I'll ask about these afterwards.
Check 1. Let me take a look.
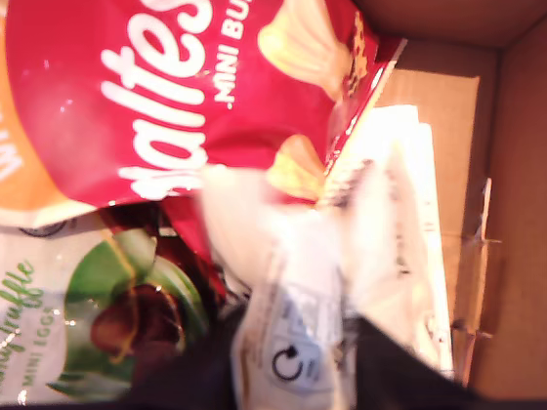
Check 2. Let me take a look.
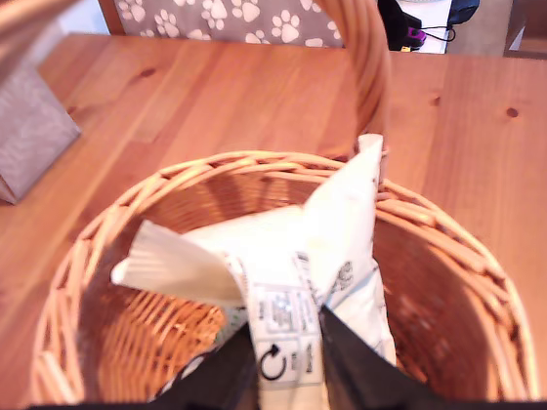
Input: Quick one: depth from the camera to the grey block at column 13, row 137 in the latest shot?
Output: 15.1 inches.
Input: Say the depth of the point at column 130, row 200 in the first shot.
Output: 4.6 inches.
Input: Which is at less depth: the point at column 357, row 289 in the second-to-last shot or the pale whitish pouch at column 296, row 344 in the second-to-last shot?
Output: The pale whitish pouch at column 296, row 344 in the second-to-last shot.
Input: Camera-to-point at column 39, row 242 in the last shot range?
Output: 15.0 inches.
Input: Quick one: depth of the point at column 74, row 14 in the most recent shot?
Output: 22.7 inches.
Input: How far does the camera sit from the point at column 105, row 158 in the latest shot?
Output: 16.9 inches.
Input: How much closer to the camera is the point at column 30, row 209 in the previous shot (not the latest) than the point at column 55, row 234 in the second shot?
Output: 10.8 inches.
